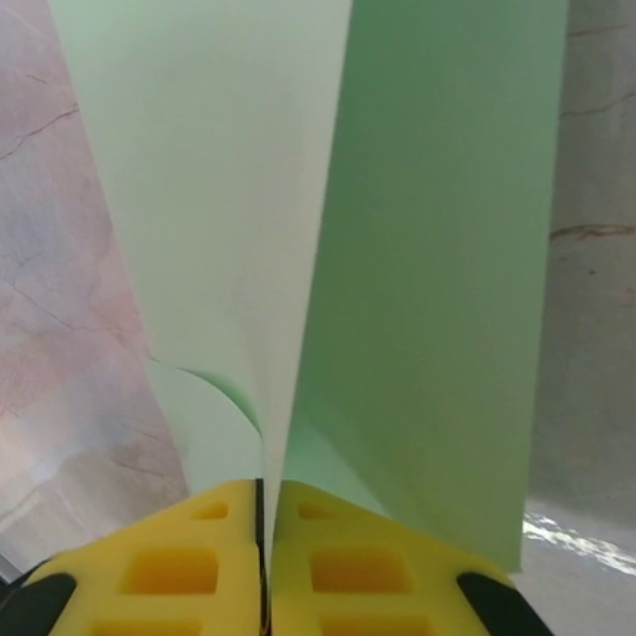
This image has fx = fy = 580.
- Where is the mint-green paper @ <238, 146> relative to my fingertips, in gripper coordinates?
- left: 5 mm, up: 52 mm and forward: 30 mm
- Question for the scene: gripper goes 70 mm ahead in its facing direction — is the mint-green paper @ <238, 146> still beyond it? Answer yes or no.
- no
